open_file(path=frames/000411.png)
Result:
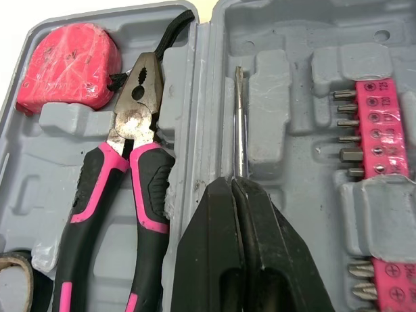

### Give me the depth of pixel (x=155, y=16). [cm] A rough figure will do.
Approximately 17 cm.

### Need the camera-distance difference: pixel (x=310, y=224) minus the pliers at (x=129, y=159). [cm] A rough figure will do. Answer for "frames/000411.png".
Approximately -3 cm.

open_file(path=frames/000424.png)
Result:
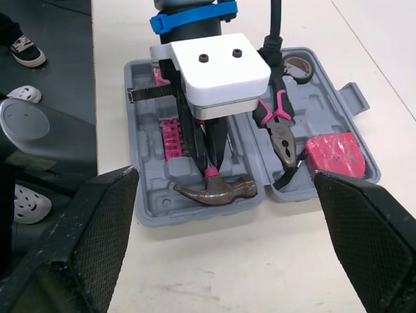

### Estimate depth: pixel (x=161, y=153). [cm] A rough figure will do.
Approximately 26 cm.

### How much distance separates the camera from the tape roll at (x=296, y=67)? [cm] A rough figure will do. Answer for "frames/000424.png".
Approximately 34 cm.

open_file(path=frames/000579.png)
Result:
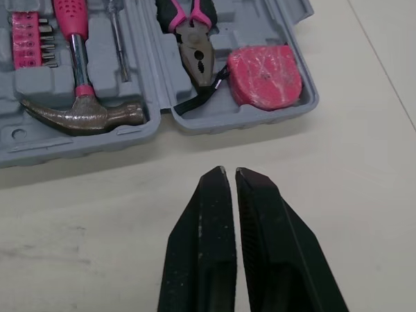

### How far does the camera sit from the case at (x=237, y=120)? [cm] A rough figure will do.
Approximately 20 cm.

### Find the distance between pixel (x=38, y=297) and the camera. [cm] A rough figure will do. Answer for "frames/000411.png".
Approximately 13 cm.

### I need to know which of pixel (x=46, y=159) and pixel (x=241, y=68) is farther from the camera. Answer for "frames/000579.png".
Pixel (x=241, y=68).

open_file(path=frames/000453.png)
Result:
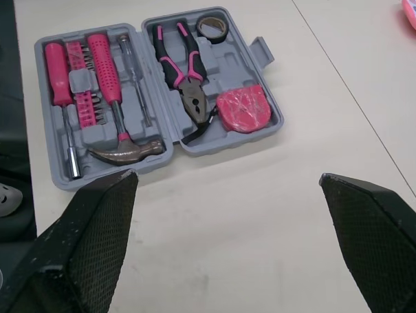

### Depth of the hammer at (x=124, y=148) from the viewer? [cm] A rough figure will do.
Approximately 28 cm.

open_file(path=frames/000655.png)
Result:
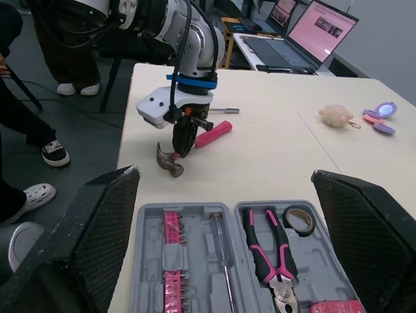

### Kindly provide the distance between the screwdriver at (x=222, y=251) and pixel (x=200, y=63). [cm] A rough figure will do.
Approximately 25 cm.

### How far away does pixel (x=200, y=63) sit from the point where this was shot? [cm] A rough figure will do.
Approximately 35 cm.

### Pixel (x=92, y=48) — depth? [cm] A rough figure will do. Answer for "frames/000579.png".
Approximately 20 cm.

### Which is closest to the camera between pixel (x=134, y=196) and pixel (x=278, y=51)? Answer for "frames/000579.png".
Pixel (x=134, y=196).

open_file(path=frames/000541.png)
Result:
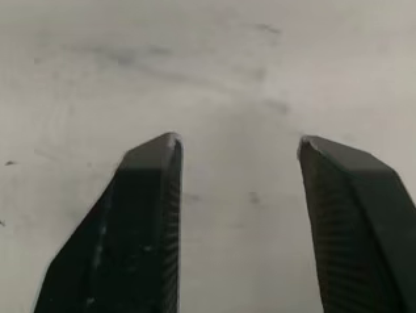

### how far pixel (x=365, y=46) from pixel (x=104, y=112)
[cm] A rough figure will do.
Approximately 7 cm.

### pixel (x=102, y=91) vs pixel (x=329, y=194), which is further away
Pixel (x=102, y=91).

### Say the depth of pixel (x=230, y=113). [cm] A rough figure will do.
Approximately 14 cm.

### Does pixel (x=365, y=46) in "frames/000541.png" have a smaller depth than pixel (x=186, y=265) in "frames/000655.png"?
Yes.

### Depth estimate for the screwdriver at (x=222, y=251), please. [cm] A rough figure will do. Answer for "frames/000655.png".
Approximately 31 cm.

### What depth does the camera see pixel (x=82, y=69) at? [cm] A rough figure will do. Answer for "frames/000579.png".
Approximately 19 cm.

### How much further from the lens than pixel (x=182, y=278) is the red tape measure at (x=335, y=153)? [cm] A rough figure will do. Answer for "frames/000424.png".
Approximately 4 cm.

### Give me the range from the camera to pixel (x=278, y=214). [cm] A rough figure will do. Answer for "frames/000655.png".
Approximately 36 cm.

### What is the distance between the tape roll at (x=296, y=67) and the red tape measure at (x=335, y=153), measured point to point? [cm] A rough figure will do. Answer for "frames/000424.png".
Approximately 14 cm.

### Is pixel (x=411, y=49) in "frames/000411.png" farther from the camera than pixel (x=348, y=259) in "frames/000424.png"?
Yes.

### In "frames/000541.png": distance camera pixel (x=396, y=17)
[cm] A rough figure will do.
Approximately 14 cm.

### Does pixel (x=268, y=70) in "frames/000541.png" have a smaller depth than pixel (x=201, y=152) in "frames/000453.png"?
Yes.

